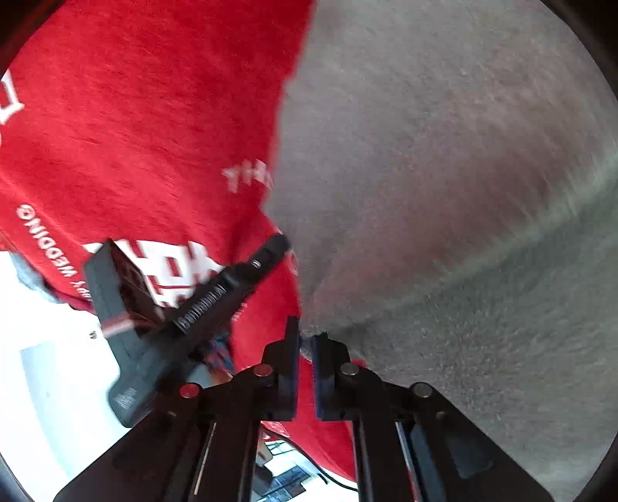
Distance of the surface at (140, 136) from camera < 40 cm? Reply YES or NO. YES
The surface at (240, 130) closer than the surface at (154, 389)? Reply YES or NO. NO
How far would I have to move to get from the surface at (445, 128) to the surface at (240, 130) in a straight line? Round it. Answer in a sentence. The Euclidean distance from the surface at (445, 128) to the surface at (240, 130) measures 19 cm.
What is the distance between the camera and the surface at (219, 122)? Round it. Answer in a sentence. The camera sees the surface at (219, 122) at a depth of 18 cm.
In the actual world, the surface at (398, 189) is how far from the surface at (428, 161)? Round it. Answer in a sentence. The distance from the surface at (398, 189) to the surface at (428, 161) is 2 cm.
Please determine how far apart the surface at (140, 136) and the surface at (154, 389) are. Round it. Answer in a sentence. The direct distance between the surface at (140, 136) and the surface at (154, 389) works out to 20 cm.
